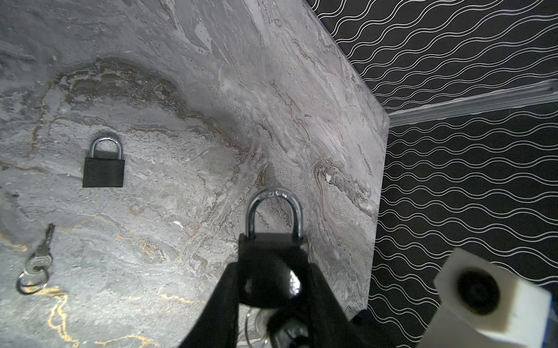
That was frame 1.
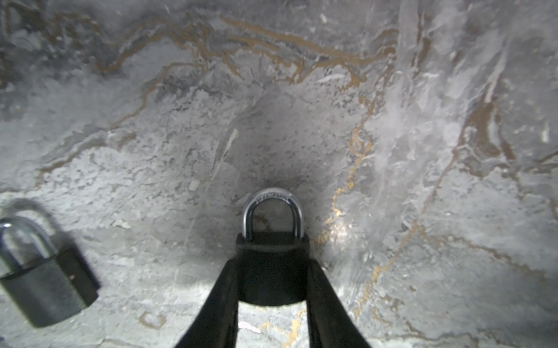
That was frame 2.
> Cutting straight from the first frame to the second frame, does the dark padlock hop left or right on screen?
right
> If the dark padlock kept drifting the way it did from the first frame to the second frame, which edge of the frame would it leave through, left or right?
right
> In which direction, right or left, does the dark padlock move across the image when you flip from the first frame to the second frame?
right
